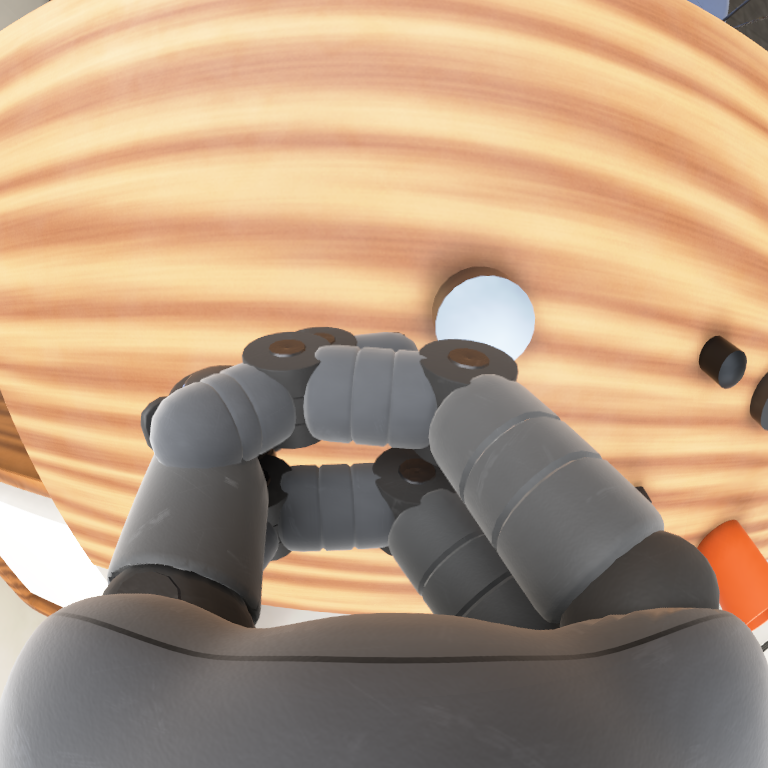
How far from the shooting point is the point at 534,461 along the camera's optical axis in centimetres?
5.9

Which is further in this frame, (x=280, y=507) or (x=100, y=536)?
(x=100, y=536)

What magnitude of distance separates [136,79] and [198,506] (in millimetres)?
250

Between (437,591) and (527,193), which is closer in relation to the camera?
(437,591)

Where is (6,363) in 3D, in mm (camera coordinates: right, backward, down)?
(-349, -252, -19)

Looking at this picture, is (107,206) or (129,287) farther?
(129,287)

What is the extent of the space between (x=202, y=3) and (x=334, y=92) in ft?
0.344

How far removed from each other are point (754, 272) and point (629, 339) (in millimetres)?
130

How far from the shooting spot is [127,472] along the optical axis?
0.306 meters

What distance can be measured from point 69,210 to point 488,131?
26.9 cm

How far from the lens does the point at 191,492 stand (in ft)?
0.211

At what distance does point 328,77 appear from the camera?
0.540 feet

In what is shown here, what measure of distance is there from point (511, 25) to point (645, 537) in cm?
23.7

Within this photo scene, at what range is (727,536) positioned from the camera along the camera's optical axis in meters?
0.322

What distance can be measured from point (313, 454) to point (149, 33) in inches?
12.13

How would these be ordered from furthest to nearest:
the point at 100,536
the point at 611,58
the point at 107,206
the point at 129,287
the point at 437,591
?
the point at 100,536, the point at 129,287, the point at 107,206, the point at 611,58, the point at 437,591

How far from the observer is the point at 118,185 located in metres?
0.189

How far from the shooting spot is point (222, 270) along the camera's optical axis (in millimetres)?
219

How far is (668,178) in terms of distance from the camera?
179mm

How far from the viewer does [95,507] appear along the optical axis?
337mm

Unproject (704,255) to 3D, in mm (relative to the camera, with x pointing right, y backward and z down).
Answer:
(218, -200, -87)

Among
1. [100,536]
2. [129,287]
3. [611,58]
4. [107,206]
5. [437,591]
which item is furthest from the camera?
[100,536]

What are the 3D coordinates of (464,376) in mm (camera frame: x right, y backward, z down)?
(17, -81, -2)
